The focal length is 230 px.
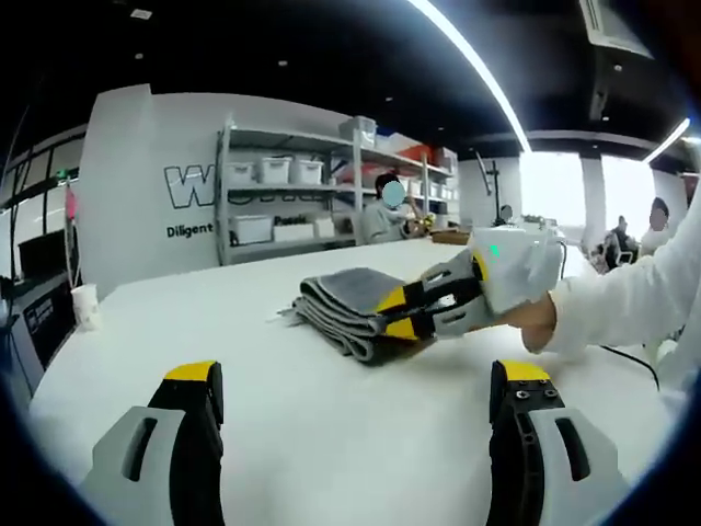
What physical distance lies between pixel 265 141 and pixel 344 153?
1194 millimetres

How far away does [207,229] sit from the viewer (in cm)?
211.4

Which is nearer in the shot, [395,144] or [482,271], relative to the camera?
[482,271]

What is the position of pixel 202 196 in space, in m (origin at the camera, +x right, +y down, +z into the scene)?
(-1.629, -0.706, 2.017)

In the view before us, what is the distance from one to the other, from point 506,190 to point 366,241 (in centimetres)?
547.3

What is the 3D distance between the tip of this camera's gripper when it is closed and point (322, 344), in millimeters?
178

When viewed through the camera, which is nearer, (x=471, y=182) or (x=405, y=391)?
(x=405, y=391)

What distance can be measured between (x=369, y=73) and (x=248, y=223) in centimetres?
229.6

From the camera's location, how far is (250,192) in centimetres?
238.6

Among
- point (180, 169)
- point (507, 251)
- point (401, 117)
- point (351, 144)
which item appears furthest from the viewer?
point (401, 117)

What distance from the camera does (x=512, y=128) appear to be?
3.506 metres

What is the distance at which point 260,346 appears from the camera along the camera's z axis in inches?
10.87

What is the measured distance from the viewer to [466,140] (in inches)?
177.75

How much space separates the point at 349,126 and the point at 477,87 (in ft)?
6.618

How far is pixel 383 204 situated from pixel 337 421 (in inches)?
71.68

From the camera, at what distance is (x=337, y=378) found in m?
0.219

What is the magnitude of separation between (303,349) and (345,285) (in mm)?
119

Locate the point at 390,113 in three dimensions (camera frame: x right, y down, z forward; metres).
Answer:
(0.594, -2.498, 3.278)

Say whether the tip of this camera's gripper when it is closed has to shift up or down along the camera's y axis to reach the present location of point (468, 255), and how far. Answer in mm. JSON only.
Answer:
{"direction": "up", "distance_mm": 58}

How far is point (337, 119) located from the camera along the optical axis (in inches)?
120.72

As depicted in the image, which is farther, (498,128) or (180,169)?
(498,128)

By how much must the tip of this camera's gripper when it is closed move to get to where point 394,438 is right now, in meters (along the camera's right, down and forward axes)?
(0.033, 0.083, 0.013)

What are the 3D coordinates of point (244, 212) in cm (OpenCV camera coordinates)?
(-125.5, -58.0, 239.7)

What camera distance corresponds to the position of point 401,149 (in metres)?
4.248

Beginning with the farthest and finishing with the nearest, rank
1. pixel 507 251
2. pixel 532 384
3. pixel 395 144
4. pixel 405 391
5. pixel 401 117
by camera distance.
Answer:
pixel 395 144 → pixel 401 117 → pixel 405 391 → pixel 507 251 → pixel 532 384

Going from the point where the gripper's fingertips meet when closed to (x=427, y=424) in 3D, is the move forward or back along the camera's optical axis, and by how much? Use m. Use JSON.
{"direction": "forward", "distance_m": 0.023}

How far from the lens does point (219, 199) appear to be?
2093 mm
